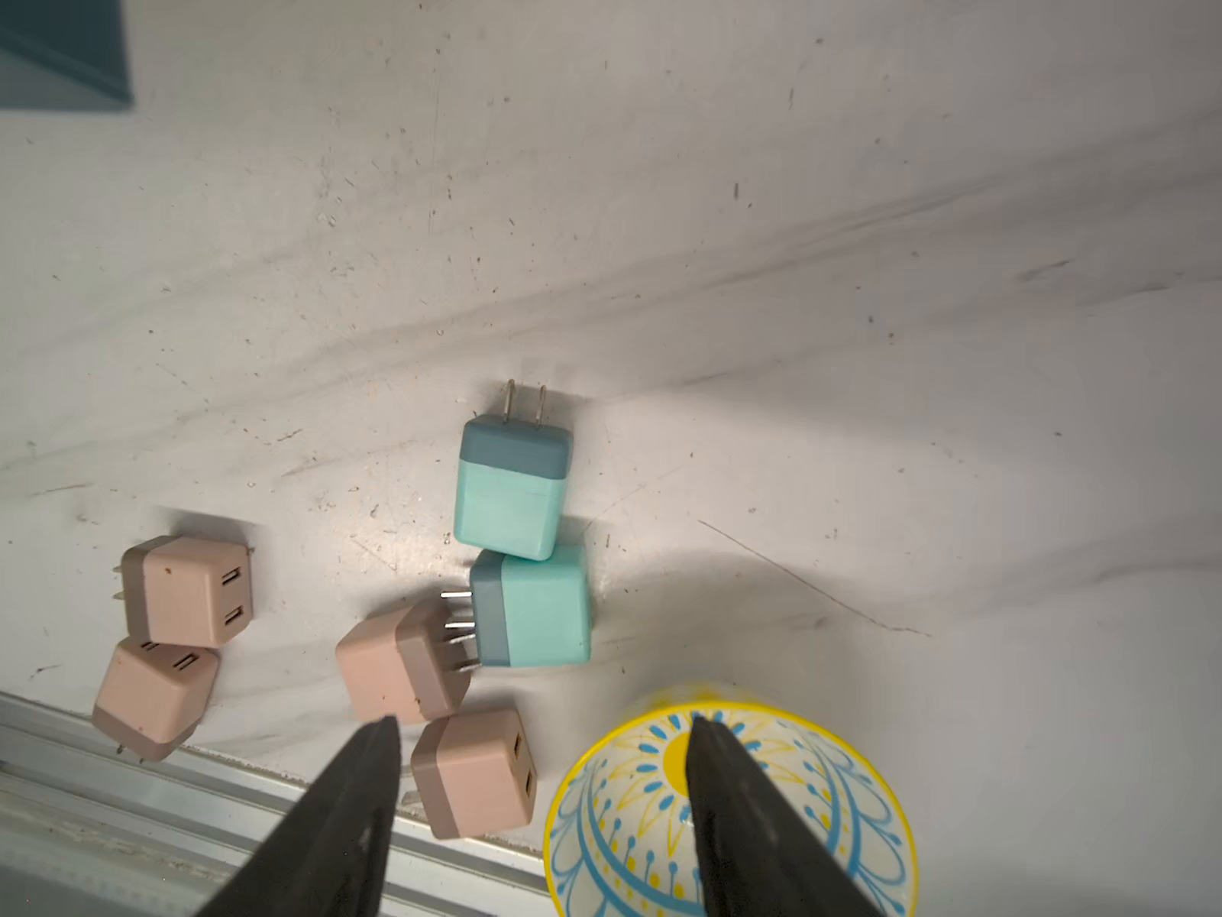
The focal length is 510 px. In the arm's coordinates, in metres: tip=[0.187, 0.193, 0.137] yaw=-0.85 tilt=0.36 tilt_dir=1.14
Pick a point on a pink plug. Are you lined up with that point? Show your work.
Pink plug: pixel (397, 670)
Where the gripper would land: (586, 564)
Error right in the image: about -0.077 m
Error up in the image: about -0.047 m
Image right, in the arm's axes = (cos(yaw), sin(yaw)) = (cos(-0.85), sin(-0.85)) = (0.660, -0.751)
Image up, in the arm's axes = (-sin(yaw), cos(yaw)) = (0.751, 0.660)
Move = error right * image right + error up * image up = -0.077 * (0.660, -0.751) + (-0.047) * (0.751, 0.660) = (-0.086, 0.027) m
New position = tip + move = (0.187, 0.193) + (-0.086, 0.027) = (0.101, 0.220) m
Distance to move = sqrt((-0.086)^2 + 0.027^2) = 0.090 m
Lined up (within 0.02 m)? 0.090 >= 0.02, so no
